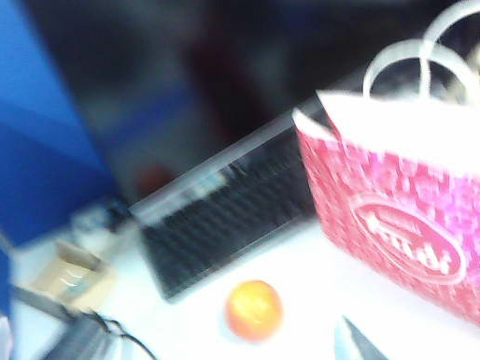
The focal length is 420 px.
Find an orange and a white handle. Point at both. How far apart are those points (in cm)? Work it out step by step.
Orange: at (253, 305), depth: about 51.5 cm
White handle: at (407, 50), depth: about 70.2 cm
Gap across the image: about 44.6 cm
Depth gap = 70.2 - 51.5 = 18.7 cm
Total distance = sqrt(gap across the image^2 + depth gap^2) = sqrt(44.6^2 + 18.7^2) = 48.4 cm
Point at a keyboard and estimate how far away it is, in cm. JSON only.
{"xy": [263, 195], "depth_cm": 68.0}
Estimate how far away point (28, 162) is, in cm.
71.0
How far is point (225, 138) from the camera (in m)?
0.60
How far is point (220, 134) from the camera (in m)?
0.59
